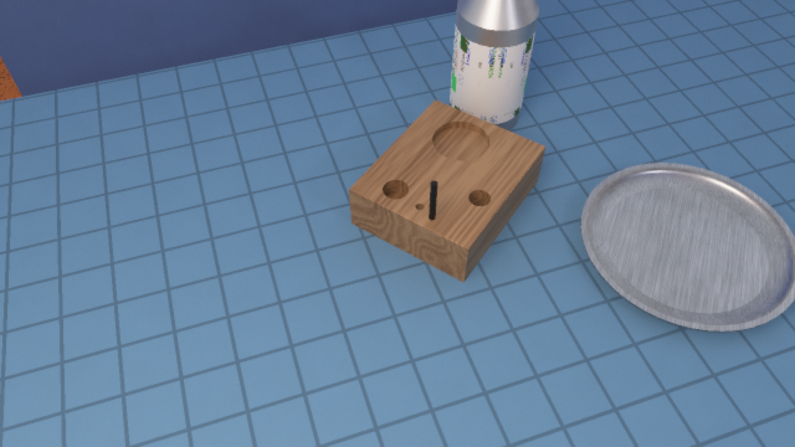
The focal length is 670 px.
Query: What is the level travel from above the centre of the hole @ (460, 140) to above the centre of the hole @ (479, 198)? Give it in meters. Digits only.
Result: 0.067
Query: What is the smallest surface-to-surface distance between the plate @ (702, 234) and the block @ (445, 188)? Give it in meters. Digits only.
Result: 0.048
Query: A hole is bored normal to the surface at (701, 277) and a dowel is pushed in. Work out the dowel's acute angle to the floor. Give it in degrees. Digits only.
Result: 90
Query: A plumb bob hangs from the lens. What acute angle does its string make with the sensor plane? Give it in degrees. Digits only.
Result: 50
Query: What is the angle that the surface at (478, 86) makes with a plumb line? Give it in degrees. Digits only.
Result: 0
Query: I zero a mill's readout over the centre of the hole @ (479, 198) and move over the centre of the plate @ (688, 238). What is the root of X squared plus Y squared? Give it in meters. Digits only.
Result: 0.173
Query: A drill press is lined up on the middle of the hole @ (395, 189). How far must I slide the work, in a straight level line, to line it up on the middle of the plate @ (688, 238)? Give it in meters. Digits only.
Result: 0.240
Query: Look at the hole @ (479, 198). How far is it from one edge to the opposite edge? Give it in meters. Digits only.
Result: 0.018
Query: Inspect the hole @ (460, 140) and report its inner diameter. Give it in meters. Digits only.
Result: 0.049
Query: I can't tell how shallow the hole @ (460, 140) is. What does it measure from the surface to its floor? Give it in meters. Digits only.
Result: 0.008
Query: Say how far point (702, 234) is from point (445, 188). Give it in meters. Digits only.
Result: 0.221
